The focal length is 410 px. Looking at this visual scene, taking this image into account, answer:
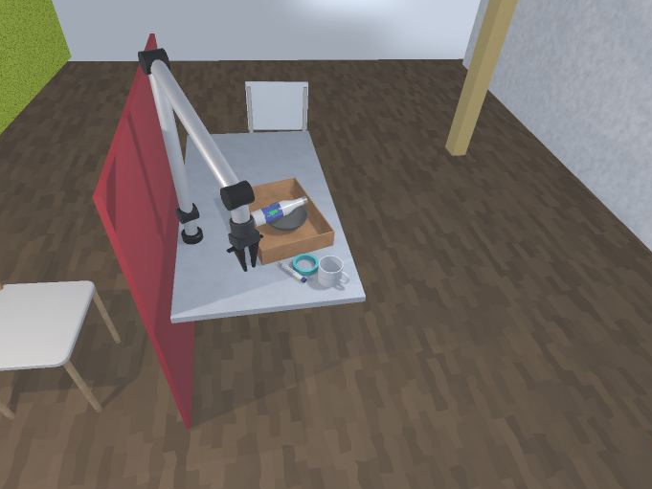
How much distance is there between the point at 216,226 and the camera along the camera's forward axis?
5.503 ft

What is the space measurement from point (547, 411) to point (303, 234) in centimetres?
153.7

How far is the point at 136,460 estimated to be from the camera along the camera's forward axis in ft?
5.70

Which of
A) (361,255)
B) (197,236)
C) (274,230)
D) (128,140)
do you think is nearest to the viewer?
(128,140)

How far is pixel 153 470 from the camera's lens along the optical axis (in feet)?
5.63

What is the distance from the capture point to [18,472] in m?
1.67

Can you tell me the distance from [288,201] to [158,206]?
1.688ft

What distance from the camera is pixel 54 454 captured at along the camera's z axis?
1.73 metres

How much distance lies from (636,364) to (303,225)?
2.06 m

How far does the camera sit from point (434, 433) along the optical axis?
1.92 meters

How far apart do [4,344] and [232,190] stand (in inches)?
51.84

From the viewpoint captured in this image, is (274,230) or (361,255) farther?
(361,255)

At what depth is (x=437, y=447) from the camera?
6.138 feet

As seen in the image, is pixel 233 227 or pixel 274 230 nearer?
pixel 233 227

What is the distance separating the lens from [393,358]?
7.231ft

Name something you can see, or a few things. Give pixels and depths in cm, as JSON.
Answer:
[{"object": "mug", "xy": [331, 267], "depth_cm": 152.3}, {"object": "bottle", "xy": [277, 211], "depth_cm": 160.1}]

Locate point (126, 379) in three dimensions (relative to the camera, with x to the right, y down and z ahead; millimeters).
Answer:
(-999, 675, 2008)

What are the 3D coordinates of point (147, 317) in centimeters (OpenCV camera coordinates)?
(-57.0, 23.2, 128.6)
